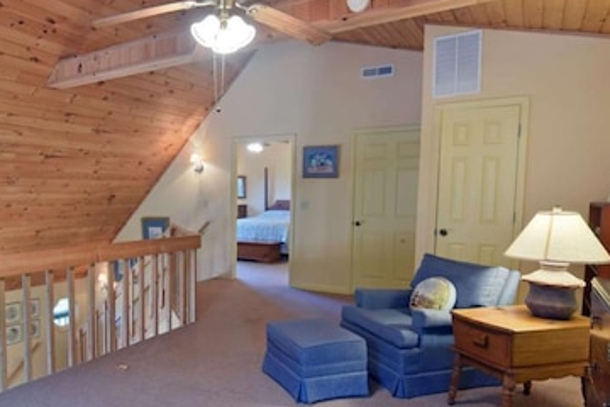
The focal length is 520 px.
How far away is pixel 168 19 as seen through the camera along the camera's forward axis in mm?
4507

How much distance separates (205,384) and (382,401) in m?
1.11

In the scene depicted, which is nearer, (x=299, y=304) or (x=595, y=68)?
(x=595, y=68)

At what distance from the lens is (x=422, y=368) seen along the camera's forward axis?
335cm

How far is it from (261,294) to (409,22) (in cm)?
334

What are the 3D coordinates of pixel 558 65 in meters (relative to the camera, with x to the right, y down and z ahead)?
(1.97, -1.09, 4.72)

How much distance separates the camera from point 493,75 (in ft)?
16.1

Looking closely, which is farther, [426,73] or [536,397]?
[426,73]

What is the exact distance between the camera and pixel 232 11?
7.92ft

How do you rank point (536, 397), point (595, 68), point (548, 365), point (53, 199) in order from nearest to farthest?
1. point (548, 365)
2. point (536, 397)
3. point (595, 68)
4. point (53, 199)

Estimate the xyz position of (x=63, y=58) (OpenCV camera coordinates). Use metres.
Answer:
(-2.04, -1.23, 4.20)

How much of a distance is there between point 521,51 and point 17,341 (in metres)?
6.51

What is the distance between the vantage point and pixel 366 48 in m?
6.38

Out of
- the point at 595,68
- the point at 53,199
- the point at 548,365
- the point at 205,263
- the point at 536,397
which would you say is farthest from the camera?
the point at 205,263

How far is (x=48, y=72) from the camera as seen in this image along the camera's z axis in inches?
165

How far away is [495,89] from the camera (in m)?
4.92

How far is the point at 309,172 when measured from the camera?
6.70 metres

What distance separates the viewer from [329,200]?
21.8 feet

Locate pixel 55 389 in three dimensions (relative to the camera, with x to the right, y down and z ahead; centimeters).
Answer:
(-158, 117, 302)

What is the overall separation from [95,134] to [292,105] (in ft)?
8.27

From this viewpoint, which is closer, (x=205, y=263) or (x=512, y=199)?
(x=512, y=199)

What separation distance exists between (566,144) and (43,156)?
475 cm

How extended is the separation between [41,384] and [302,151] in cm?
439
